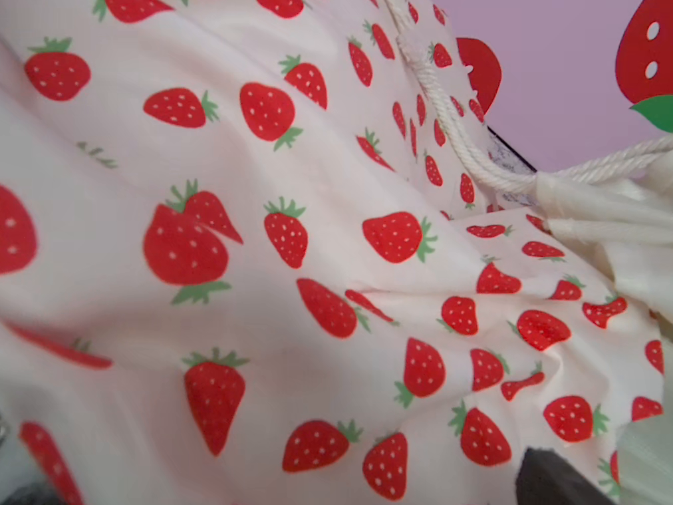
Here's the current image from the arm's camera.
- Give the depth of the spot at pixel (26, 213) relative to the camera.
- 0.072m
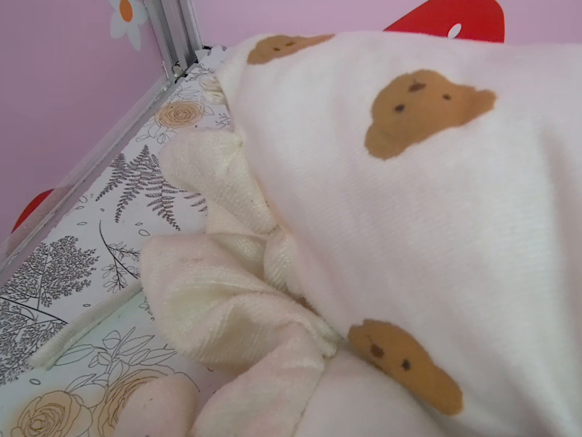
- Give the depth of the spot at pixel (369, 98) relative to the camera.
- 0.113m
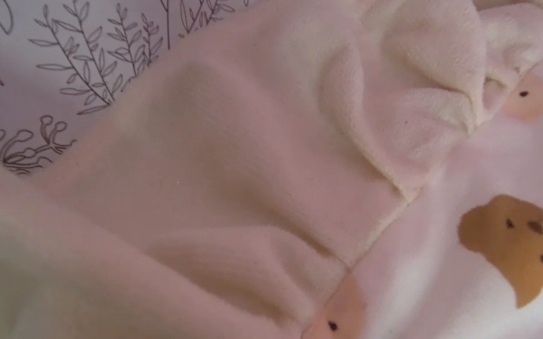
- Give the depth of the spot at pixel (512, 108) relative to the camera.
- 0.160m
